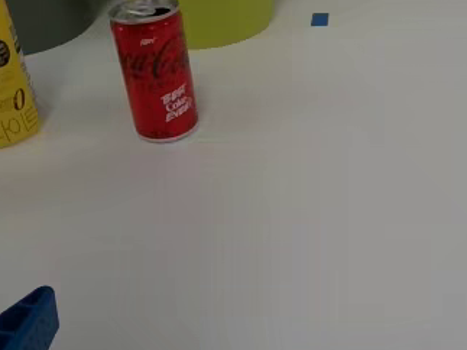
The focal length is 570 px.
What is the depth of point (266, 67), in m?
0.546
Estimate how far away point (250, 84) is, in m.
0.518
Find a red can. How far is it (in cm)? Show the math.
Position in the image: (155, 70)
Edge pixels: (124, 75), (189, 62)
Apparent size = √((189 − 124)² + (75 − 62)²) = 66 px
Real size ≈ 5.0 cm
Depth = focal length × real size ÷ apparent size = 570 × 5.0 ÷ 66 = 43.2 cm
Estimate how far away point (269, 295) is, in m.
0.314
